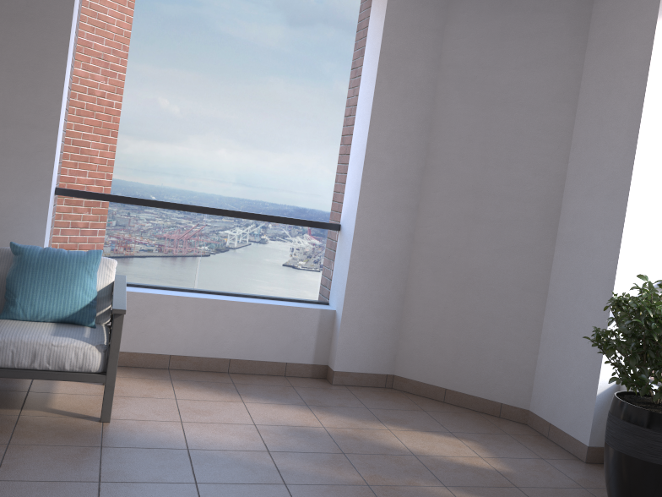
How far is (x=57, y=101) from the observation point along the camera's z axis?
15.0 ft

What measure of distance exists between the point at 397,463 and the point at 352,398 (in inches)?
44.3

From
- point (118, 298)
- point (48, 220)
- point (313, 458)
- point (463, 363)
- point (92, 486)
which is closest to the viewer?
point (92, 486)

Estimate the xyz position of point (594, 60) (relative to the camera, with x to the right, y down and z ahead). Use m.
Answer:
(1.66, -1.18, 4.61)

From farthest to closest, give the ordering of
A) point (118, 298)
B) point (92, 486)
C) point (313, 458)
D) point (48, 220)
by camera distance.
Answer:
point (48, 220) → point (118, 298) → point (313, 458) → point (92, 486)

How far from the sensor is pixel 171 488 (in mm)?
3236

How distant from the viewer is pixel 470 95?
16.7 ft

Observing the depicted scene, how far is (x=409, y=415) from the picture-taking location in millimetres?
4769

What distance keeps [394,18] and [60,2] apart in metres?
2.13

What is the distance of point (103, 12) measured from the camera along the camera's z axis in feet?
23.8

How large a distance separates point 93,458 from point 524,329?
280 centimetres

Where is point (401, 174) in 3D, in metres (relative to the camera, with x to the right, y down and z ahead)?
(0.49, -0.52, 5.21)

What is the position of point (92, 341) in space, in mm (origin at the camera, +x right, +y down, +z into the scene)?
(-1227, 480, 3930)

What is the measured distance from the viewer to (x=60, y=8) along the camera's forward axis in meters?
4.51

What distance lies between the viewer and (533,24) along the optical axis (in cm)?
488

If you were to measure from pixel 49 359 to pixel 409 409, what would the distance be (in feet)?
7.43

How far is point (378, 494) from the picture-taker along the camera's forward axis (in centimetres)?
345

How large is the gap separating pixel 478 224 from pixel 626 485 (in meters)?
2.05

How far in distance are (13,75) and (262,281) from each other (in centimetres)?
208

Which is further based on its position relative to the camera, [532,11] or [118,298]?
[532,11]

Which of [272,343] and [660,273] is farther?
[272,343]

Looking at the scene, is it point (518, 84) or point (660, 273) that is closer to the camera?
point (660, 273)

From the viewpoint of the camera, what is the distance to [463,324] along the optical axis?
16.8 ft
